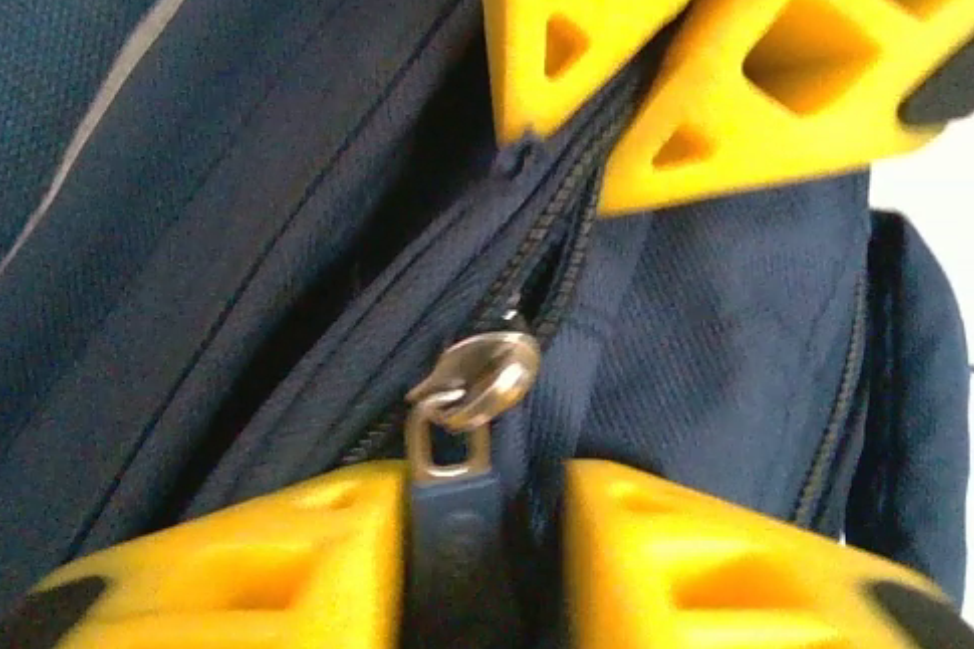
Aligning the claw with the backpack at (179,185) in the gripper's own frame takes 47 mm left and 21 mm up.
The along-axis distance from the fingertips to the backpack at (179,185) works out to 43 mm.
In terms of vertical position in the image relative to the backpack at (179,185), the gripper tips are further down.
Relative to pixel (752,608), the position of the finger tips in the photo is higher.
